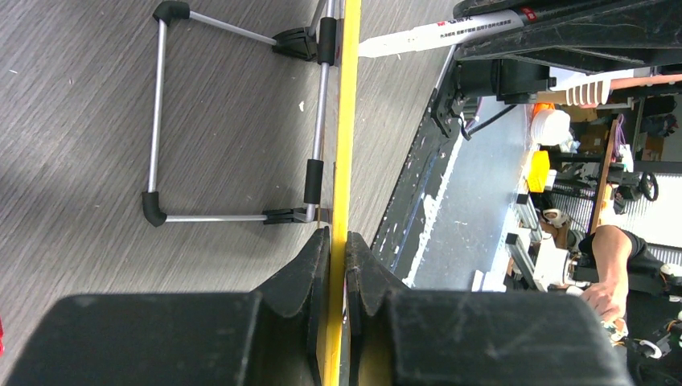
how far do the fingers have to go forward to get to the white marker at pixel column 444, row 34
About 0.065 metres
left/right distance from the fingertips to the white marker at pixel column 444, row 34
0.047 metres to the right
